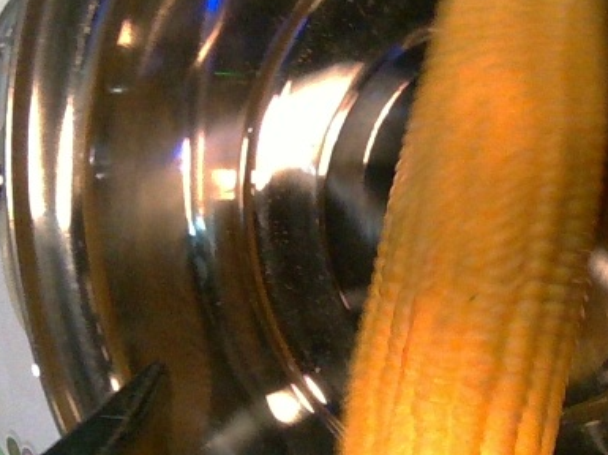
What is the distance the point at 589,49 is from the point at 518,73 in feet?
0.058

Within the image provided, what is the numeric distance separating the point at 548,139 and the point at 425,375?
0.059 m

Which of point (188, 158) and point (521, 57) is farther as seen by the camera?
point (188, 158)

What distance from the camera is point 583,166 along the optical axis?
13.4cm

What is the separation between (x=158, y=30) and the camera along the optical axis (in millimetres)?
203

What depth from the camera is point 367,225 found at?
0.743ft

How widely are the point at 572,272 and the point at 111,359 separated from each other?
151 millimetres

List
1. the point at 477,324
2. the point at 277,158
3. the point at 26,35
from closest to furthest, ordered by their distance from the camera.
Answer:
1. the point at 477,324
2. the point at 26,35
3. the point at 277,158

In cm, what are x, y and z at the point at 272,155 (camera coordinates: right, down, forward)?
(-1.1, -2.6, 23.3)

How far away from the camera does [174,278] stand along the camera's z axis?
0.231m

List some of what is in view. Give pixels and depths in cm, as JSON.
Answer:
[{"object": "corn", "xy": [496, 240], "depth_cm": 13.5}, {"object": "shiny bowl", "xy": [150, 176], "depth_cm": 22.3}]

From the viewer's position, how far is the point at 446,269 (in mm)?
140

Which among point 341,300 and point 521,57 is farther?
point 341,300

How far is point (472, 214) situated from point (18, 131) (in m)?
0.138

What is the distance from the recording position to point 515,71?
13.6 cm

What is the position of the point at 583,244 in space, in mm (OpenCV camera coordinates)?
(62, 4, 135)

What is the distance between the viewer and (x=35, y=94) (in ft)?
0.628

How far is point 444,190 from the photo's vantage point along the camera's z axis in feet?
0.463
